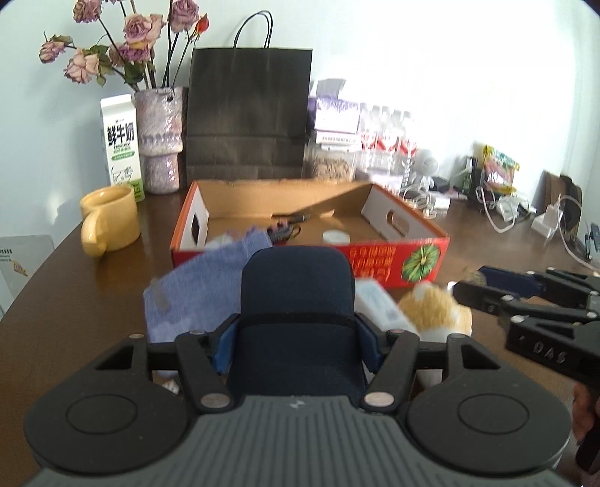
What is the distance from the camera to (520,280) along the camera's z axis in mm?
165

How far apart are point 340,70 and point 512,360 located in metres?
0.689

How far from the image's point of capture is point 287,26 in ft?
1.672

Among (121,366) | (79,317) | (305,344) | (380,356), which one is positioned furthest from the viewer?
(79,317)

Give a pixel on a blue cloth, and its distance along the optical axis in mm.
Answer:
(210, 285), 246 mm

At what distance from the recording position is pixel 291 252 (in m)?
0.168

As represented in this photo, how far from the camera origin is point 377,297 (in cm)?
22.4

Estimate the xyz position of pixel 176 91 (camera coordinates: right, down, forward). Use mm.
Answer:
(-252, -328, 471)

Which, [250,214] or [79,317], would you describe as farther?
[250,214]

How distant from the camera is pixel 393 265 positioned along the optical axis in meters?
0.317

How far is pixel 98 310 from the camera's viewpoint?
256 millimetres

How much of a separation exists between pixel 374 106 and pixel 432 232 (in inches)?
17.24

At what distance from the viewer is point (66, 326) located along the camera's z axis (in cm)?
22.4

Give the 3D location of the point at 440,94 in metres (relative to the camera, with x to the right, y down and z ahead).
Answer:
(0.413, -0.450, 0.642)

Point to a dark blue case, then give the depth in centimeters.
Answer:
(296, 300), 13.9 centimeters

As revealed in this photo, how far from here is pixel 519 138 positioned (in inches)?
28.75

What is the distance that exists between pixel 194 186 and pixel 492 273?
0.411 meters

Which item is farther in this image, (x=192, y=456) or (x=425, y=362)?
(x=425, y=362)

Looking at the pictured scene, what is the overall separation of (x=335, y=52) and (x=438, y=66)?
1.025 ft

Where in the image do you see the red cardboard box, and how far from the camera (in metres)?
[375,262], 0.308 metres
